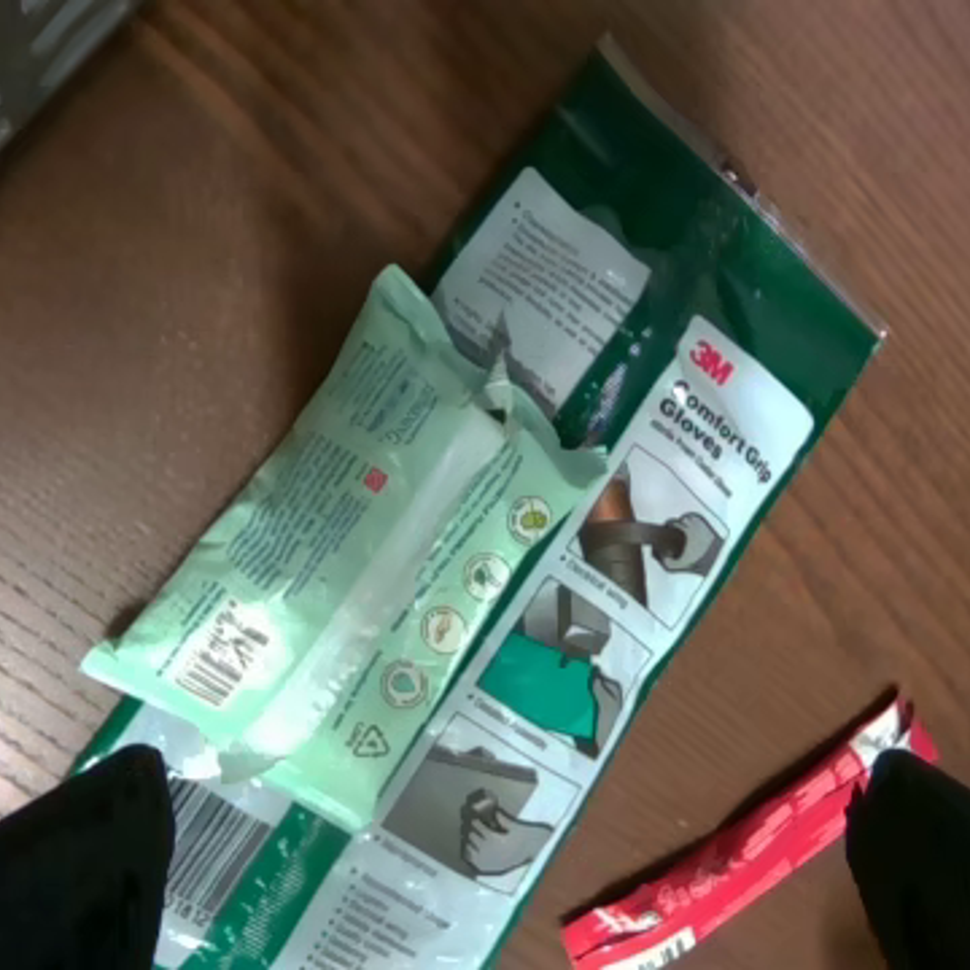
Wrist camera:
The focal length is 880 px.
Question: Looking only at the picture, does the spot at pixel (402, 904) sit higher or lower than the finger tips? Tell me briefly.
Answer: In the picture, the spot at pixel (402, 904) appears lower than the finger tips.

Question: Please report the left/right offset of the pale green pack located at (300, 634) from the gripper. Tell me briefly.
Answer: Close to 0.051 m to the left.

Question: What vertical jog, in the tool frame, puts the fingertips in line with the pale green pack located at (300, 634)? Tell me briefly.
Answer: Move 0.057 m down.

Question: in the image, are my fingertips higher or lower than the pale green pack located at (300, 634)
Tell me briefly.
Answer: In the image, the fingertips appear lower than the pale green pack located at (300, 634).

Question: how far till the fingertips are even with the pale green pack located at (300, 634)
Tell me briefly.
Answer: That'd be 0.108 m.

